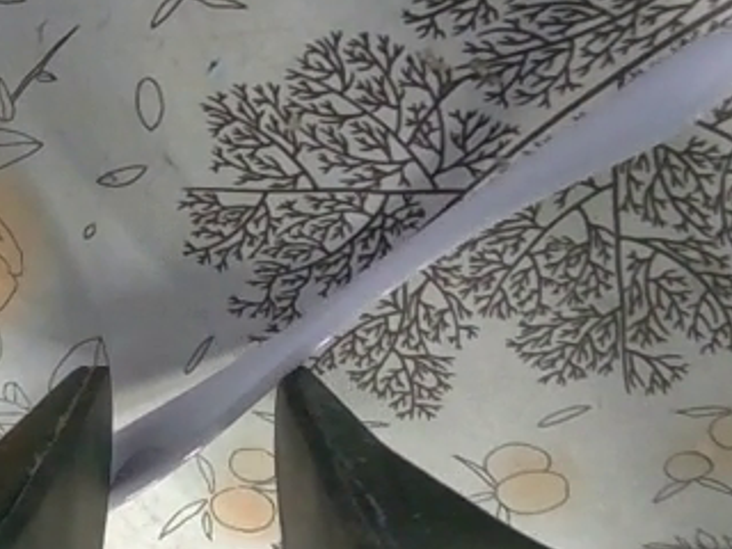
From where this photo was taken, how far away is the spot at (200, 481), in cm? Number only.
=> 16.7
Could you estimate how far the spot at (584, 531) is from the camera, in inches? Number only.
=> 6.4
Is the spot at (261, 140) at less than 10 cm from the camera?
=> Nope.
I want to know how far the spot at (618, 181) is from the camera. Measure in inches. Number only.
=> 5.1
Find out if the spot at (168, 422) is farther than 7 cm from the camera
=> Yep.
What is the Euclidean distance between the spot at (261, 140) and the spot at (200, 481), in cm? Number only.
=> 6.6
